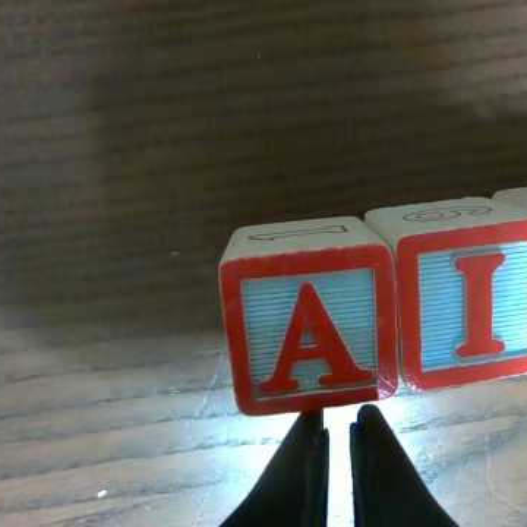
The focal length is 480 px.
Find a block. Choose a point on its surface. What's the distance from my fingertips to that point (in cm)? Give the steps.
Where the fingertips would meet: pixel (330, 432), depth ≈ 9.5 cm
Block: pixel (308, 287), depth ≈ 8.0 cm
Ahead = object depth - fingertip depth = 8.0 - 9.5 = -1.5 cm
Right of the fingertips ≈ -0.4 cm
Down from the fingertips ≈ -3.0 cm
Straight-line distance = √(ahead² + right² + down²) = √((-1.5)² + (-0.4)² + (-3.0)²) = 3.4 cm
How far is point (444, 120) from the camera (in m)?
0.11
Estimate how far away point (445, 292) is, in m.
0.08
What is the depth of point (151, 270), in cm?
10.7
